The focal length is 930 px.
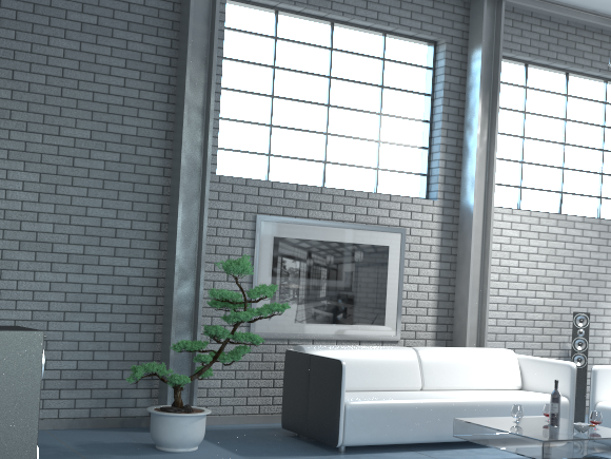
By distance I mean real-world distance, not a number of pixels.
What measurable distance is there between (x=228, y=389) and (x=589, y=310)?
405cm

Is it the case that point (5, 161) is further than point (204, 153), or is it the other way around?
point (204, 153)

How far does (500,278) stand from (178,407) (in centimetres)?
384

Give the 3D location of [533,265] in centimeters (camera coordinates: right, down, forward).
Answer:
(224, 35, 913)

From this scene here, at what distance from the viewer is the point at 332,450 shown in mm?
6632

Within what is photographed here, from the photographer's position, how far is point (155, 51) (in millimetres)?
7328

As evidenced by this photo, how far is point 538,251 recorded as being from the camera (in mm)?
9167

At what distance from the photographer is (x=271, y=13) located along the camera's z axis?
316 inches

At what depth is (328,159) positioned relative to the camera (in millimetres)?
8272

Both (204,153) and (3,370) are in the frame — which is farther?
(204,153)

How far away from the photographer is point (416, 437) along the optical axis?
675 cm

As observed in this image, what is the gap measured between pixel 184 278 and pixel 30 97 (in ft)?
5.70

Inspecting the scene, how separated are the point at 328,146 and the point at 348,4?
4.02ft

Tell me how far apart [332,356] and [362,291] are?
1.13 meters

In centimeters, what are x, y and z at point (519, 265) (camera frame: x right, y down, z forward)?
(208, 35, 905)

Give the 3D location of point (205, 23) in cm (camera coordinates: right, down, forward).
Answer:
(-77, -158, 730)

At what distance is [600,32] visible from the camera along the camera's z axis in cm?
962

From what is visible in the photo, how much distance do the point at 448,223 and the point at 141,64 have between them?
3163mm

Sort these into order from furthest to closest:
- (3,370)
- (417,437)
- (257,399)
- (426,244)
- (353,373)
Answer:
(426,244) > (257,399) > (353,373) > (417,437) > (3,370)

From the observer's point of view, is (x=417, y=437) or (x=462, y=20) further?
(x=462, y=20)

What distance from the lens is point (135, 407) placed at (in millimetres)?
7174

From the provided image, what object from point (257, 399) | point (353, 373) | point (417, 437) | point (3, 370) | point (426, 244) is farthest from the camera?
point (426, 244)

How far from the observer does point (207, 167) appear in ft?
23.6
